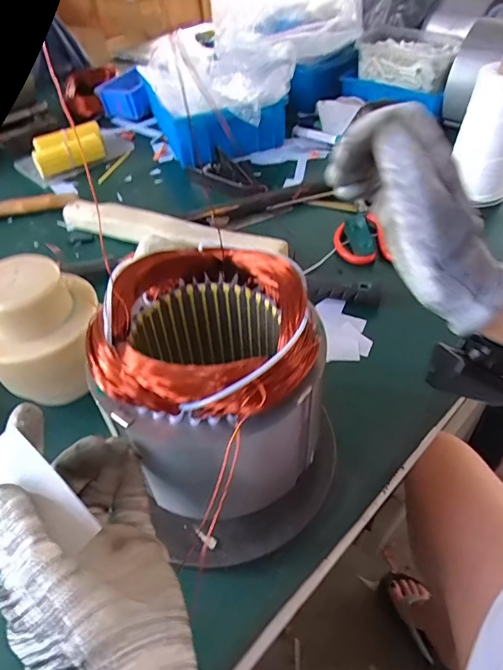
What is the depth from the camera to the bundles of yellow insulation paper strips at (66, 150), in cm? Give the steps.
Edge pixels: (33, 161), (102, 140)
True size parallel to the image plane ≈ 12.2 cm
Size in the image = √((102 - 33)² + (161 - 140)²) = 72 px
Focal length ≈ 470 px
Depth = focal length × true size / size in the image = 470 × 12.2 / 72 = 79.6 cm
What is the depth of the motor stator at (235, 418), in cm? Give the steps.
Edge pixels: (210, 248), (210, 567)
True size parallel to the image plane ≈ 22.8 cm
Size in the image = 567 - 248 = 319 px
Depth = focal length × true size / size in the image = 470 × 22.8 / 319 = 33.6 cm
